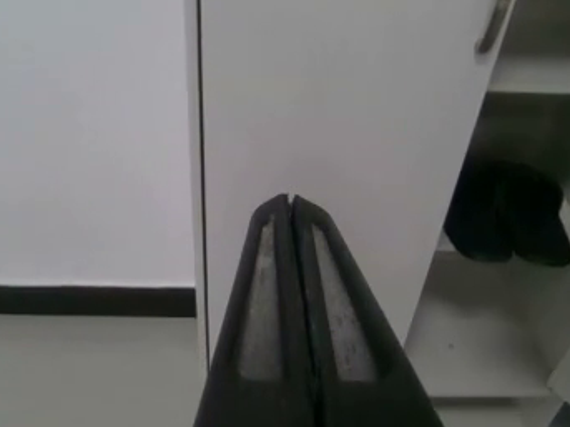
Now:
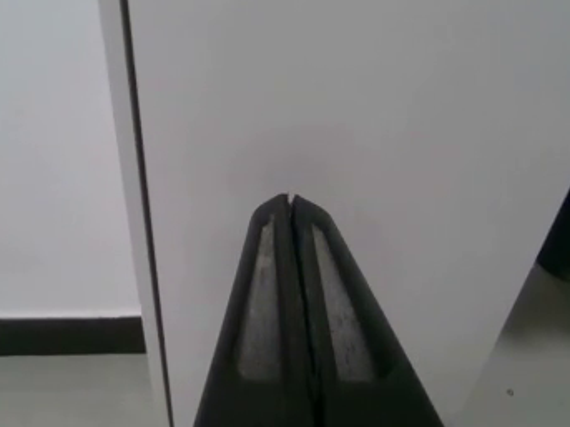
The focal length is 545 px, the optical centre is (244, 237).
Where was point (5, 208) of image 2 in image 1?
[89, 202]
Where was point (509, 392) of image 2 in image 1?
[450, 344]
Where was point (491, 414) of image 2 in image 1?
[435, 357]
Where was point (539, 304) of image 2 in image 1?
[481, 284]
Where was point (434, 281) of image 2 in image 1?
[380, 252]
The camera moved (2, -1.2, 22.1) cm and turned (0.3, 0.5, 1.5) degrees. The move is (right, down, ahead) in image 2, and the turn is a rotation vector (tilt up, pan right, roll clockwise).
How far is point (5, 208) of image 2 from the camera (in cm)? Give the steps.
In image 1: (89, 202)
Lens distortion: small
With the camera's turn undone = (89, 202) rotated by (-0.3, -0.5, -1.5) degrees = (83, 209)
Disparity in x = 83 − 5 = 78 px
Pixels from centre = 83 − 244 = -161 px
Depth = (focal length × move right − pixels from centre × move ahead) / disparity = (545 × 2 − (-161) × 22.1) / 78 = (1090 − (-3558.1)) / 78 = 4648.1 / 78 = 59.6 cm
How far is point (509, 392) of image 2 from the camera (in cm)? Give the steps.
In image 1: (450, 344)
Lens distortion: small
With the camera's turn undone = (450, 344) rotated by (-0.3, -0.5, -1.5) degrees = (448, 341)
Disparity in x = 448 − 509 = -61 px
Pixels from centre = 448 − 244 = 204 px
Depth = (focal length × move right − pixels from centre × move ahead) / disparity = (545 × 2 − 204 × 22.1) / (-61) = (1090 − 4508.4) / (-61) = -3418.4 / (-61) = 56.0 cm
